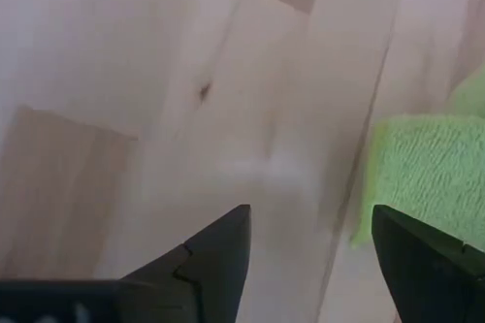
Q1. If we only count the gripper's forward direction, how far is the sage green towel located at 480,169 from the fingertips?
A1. Still 19 mm.

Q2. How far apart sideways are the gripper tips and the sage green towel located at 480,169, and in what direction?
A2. Roughly 68 mm right for the sage green towel located at 480,169.

